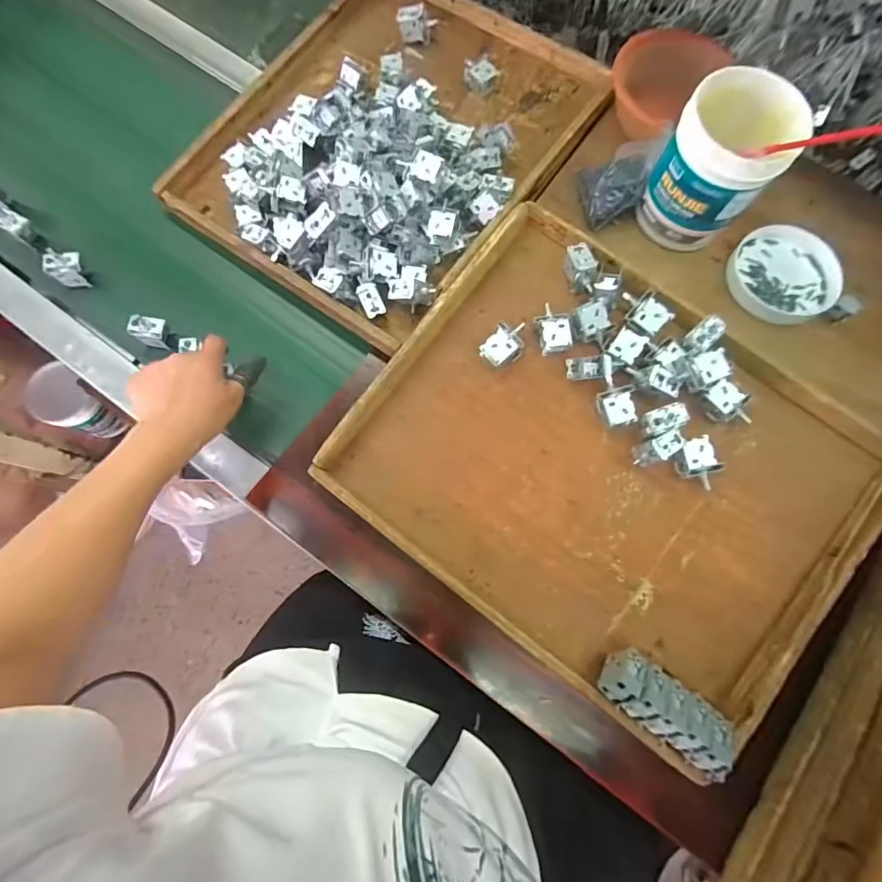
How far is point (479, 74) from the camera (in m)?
0.609
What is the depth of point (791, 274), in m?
0.543
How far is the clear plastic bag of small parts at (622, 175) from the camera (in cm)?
54.3
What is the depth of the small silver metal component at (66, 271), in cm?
55.1
